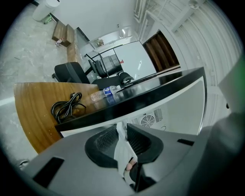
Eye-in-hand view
[request] When you look at this photo, can you tell me which of the two, the point at (132, 59) or the bottle at pixel (103, 93), is positioned farther away from the camera that took it?
[reply] The point at (132, 59).
[request] How far do you reckon the bottle at pixel (103, 93) is from the point at (141, 59)?
[reply] 163.5 centimetres.
[request] Give me the range from the camera to the point at (112, 59).
[reply] 187.4 centimetres.
[request] the depth at the point at (76, 131)?
[reply] 9.4 centimetres.
[request] How far apart are the point at (132, 59) and the point at (91, 117) in real space, point to point?
[reply] 179.2 centimetres.
[request] i need the depth for the point at (174, 109)
[reply] 23.2 centimetres.
[request] How far back from the lens is the point at (91, 117)?
[reply] 8.5 centimetres.
